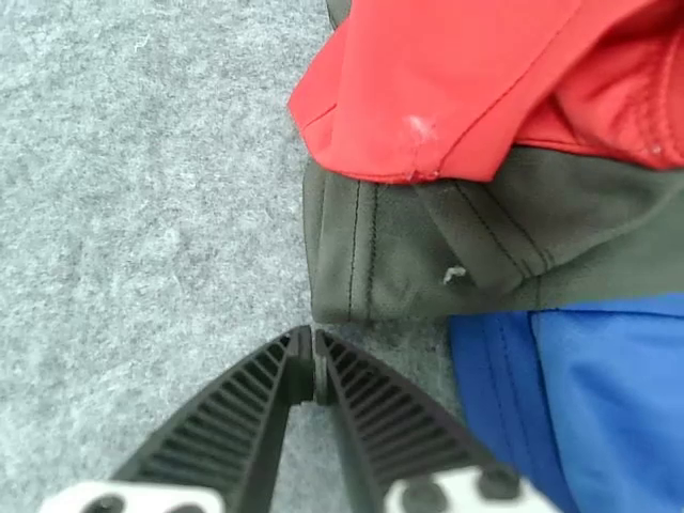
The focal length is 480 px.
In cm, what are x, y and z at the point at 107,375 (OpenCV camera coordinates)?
(-7.4, 3.7, 15.3)

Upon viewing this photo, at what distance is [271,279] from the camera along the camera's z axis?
16.5cm

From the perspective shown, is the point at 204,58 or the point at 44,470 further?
the point at 204,58

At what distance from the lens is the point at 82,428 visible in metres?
0.148

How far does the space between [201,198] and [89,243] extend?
0.041m

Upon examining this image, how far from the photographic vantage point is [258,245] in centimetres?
16.9

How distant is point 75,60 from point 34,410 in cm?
13.3

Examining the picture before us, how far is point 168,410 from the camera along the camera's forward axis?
0.496 feet

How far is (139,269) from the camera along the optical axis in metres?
0.165

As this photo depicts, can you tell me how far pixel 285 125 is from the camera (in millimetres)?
185

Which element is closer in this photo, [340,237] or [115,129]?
[340,237]

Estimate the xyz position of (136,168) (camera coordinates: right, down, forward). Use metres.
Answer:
(-0.075, -0.033, 0.178)

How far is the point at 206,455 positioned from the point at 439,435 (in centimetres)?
4.2

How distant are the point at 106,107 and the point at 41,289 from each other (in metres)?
0.073

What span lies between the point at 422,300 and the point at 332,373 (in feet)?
0.161

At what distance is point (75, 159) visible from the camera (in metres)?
0.178

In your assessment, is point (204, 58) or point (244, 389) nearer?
point (244, 389)

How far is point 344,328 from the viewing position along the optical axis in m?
0.161

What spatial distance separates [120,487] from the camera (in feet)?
0.238

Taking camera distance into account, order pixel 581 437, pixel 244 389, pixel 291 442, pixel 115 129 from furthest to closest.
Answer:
pixel 115 129 > pixel 291 442 > pixel 581 437 > pixel 244 389

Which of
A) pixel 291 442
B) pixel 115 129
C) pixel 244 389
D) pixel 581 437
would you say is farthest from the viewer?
pixel 115 129

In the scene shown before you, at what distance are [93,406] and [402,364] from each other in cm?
9.8

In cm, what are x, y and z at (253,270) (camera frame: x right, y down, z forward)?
(-3.0, 0.5, 16.6)
